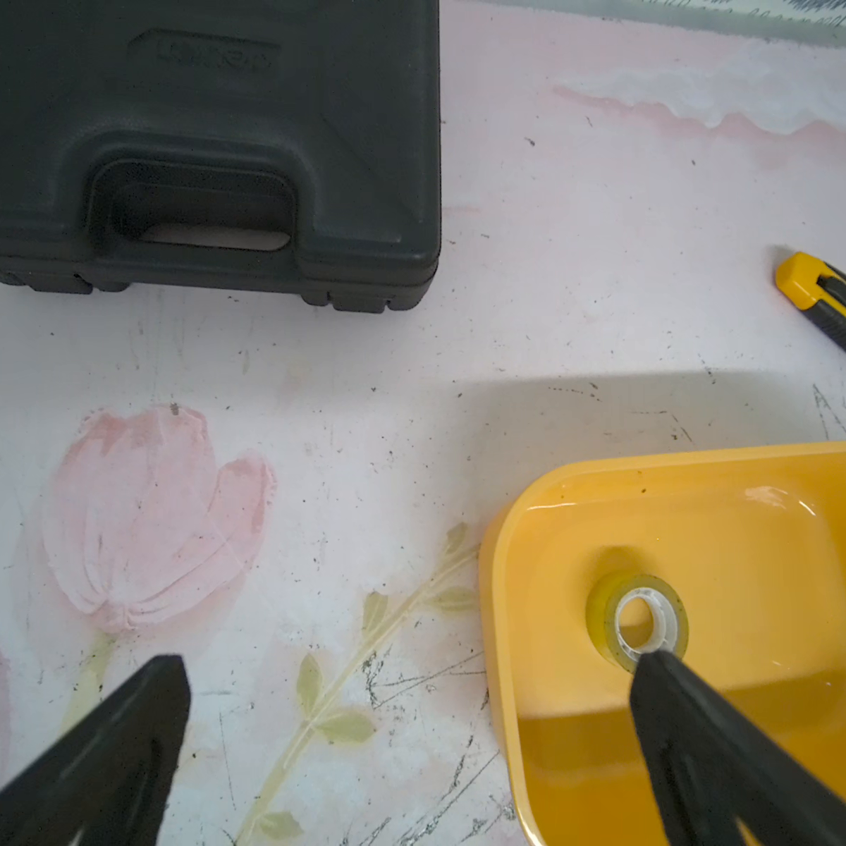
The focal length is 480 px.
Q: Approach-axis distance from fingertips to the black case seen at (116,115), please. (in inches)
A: About 7.3 in along the axis.
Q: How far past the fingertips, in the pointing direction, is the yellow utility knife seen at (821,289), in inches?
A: About 9.7 in along the axis.
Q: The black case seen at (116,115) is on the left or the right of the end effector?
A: Left, I think.
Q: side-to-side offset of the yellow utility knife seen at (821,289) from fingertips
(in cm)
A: 26.7 cm right, approximately.
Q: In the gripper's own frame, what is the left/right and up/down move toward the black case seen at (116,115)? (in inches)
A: It's 5.2 in left and 4.1 in up.
